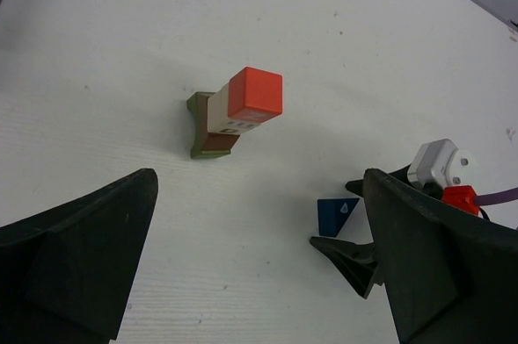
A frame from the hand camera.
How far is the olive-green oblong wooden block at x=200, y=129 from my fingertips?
About 6.8 inches.
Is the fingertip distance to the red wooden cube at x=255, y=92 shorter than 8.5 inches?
Yes.
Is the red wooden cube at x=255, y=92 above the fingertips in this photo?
Yes.
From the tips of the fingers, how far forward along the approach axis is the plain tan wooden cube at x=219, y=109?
About 4.5 inches, forward only.
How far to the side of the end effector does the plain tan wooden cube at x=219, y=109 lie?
1.4 inches left.
